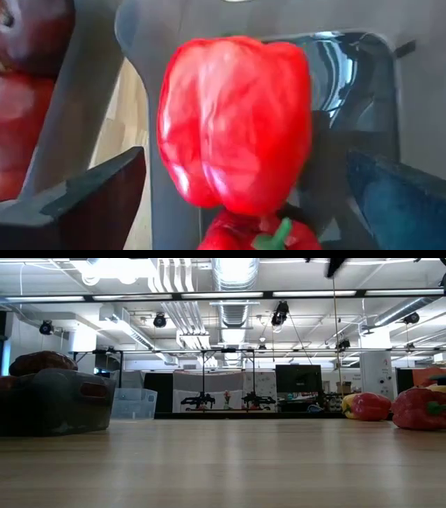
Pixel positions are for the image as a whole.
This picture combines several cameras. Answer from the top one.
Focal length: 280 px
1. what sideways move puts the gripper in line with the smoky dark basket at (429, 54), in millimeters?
right: 110
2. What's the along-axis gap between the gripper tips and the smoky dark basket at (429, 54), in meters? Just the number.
0.068
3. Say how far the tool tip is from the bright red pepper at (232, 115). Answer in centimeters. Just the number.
1.9
